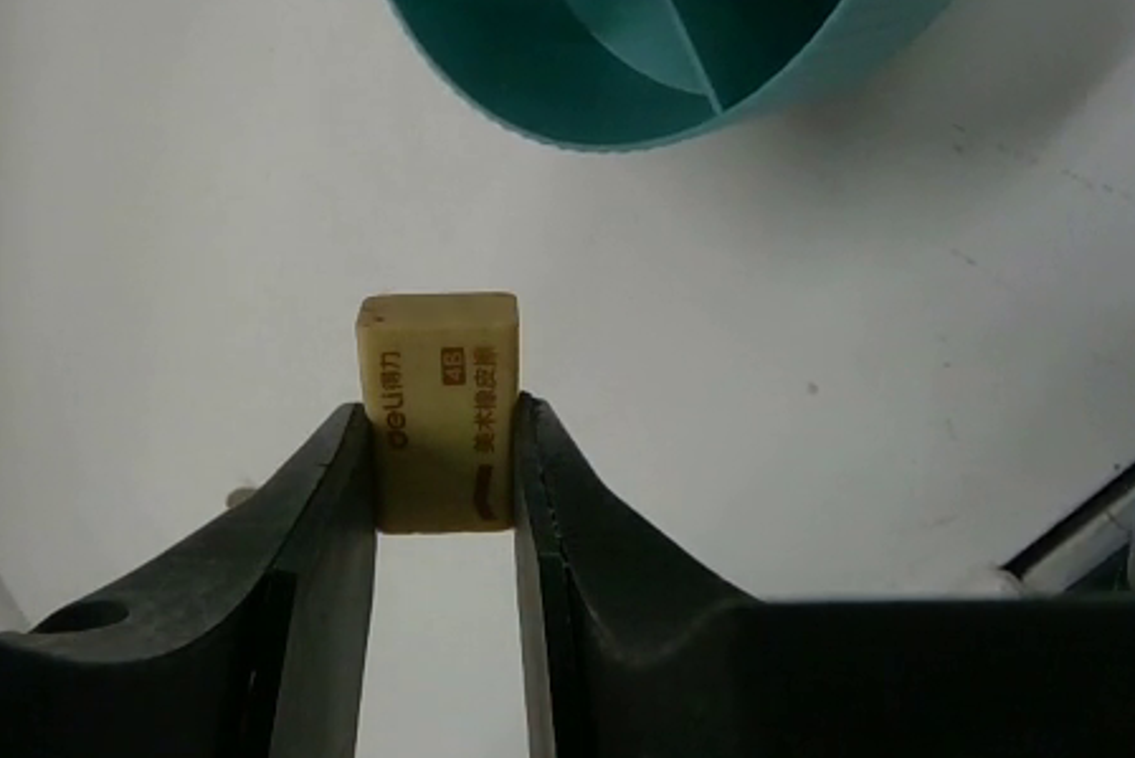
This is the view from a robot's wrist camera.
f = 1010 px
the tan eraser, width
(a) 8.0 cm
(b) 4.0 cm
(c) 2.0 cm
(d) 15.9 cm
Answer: c
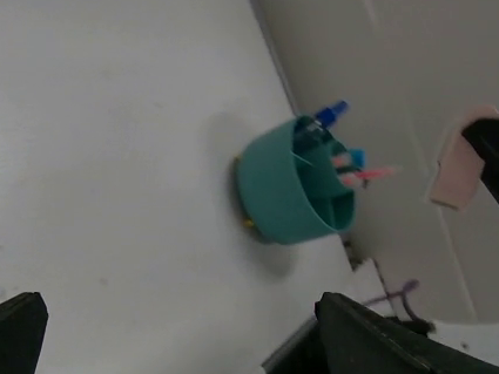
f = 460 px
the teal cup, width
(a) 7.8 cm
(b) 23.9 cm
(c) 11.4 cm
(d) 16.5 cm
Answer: c
